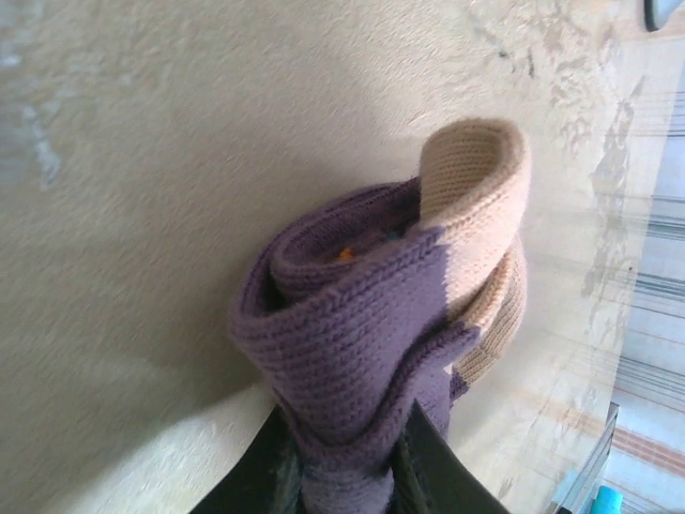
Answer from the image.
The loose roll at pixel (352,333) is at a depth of 6.4 cm.
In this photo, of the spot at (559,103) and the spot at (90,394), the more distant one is the spot at (559,103).
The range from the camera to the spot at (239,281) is 9.5 cm.
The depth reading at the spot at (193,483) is 9.7 cm.
